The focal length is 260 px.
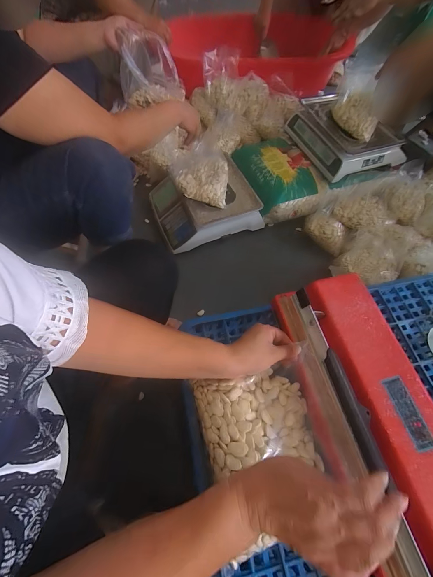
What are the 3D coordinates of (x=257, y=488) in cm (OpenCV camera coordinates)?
(4.1, 19.9, 25.5)

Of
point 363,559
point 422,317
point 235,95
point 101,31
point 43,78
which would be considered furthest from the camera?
point 235,95

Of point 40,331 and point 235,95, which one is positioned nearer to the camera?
point 40,331

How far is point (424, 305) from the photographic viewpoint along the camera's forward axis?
513mm

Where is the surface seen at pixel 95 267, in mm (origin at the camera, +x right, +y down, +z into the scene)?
(-195, -34, 413)

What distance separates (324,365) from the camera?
14.43 inches

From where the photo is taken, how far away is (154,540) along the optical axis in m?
0.240

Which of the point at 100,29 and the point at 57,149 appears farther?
the point at 100,29

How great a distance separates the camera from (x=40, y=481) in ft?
0.771

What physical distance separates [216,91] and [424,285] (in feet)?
3.304

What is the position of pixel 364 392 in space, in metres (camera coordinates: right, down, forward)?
(0.202, 0.142, 0.350)

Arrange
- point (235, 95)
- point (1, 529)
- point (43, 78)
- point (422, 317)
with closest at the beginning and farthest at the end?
1. point (1, 529)
2. point (43, 78)
3. point (422, 317)
4. point (235, 95)

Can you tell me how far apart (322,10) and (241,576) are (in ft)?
5.942

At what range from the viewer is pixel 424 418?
333 millimetres

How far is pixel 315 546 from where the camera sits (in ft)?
0.743

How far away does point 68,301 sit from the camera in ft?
0.961

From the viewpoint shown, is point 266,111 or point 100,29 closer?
point 100,29

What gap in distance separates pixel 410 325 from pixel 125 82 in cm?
93.4

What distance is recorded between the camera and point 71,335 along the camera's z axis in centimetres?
29.8

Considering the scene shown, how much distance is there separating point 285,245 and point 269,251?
6.7cm

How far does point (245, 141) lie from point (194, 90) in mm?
291

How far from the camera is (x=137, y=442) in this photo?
0.654 meters

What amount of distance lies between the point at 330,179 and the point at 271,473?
0.907 meters
